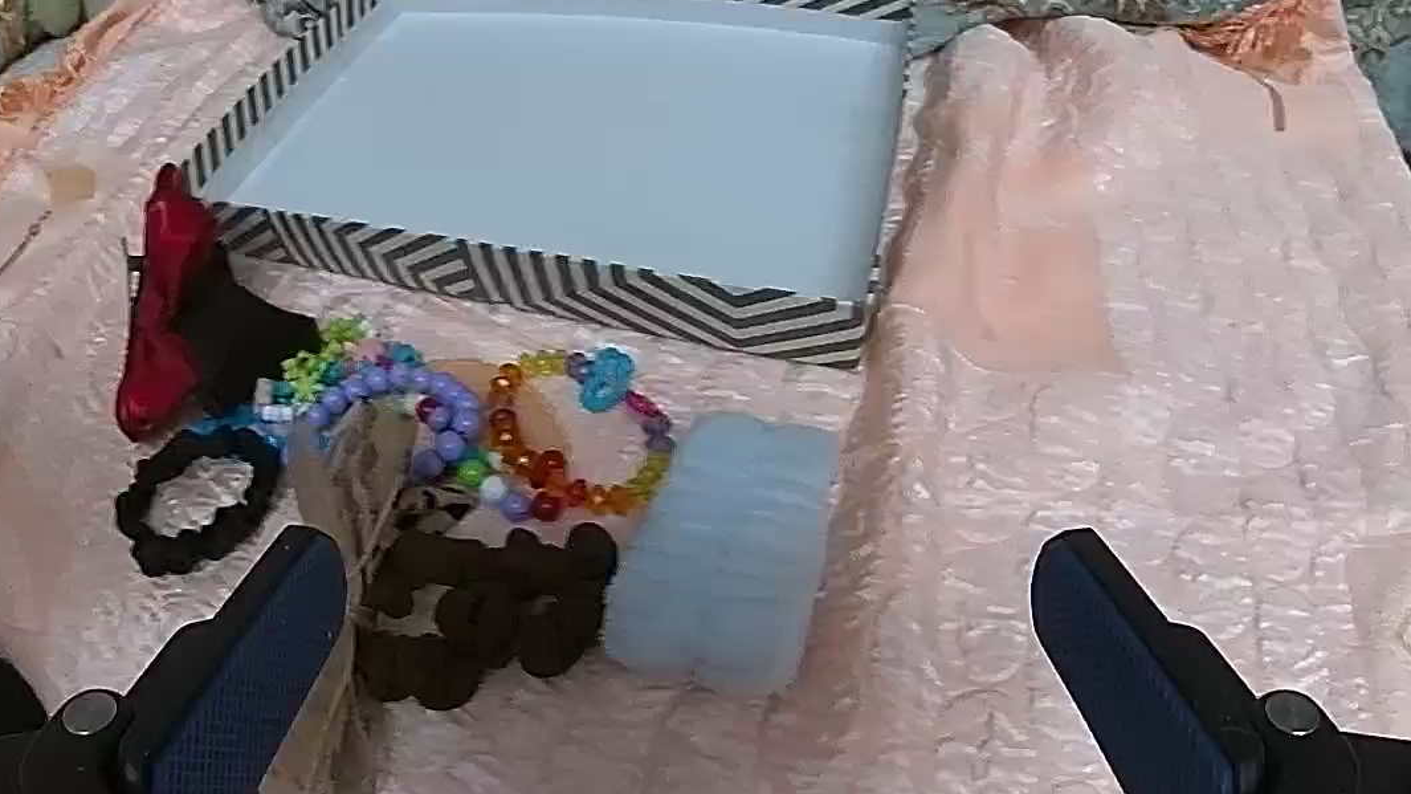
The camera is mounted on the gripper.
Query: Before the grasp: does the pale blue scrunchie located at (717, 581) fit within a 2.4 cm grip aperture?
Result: Nope.
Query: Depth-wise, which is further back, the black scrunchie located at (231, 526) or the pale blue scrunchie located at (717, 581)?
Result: The black scrunchie.
